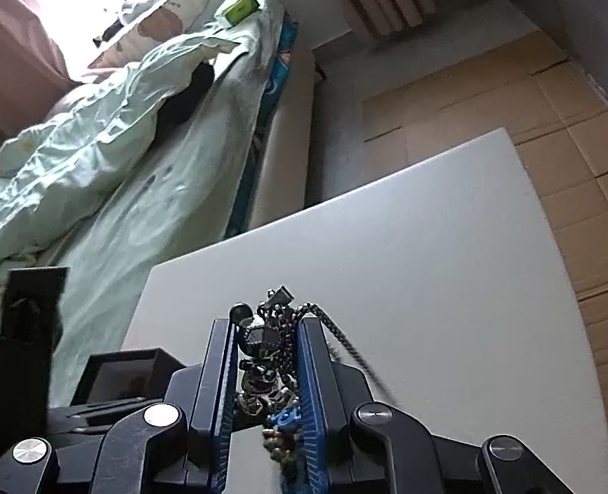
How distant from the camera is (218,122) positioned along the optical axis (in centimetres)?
83.2

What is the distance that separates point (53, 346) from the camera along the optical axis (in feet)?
0.554

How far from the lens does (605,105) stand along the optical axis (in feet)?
2.671

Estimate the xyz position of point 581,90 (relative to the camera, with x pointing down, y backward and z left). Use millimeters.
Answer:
(-382, -887, -722)

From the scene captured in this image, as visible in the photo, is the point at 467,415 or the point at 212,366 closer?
the point at 212,366

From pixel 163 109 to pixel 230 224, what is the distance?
0.320m

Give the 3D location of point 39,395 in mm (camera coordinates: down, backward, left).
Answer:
(69, -161, 117)

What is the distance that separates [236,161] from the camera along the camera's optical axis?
83.0 cm

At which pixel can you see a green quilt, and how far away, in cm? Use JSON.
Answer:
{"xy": [88, 189], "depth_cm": 81.8}

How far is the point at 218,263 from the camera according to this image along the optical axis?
0.458 metres

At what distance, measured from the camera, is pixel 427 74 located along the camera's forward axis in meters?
1.327

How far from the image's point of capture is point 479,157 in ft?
1.114

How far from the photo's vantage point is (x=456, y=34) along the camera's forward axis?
4.564ft

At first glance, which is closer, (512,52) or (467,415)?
(467,415)

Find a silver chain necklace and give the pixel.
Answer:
(267, 372)

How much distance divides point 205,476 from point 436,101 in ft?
4.304

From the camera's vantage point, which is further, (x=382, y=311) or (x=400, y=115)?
(x=400, y=115)

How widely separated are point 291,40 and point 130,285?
3.806 ft

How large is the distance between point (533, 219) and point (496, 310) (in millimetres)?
73
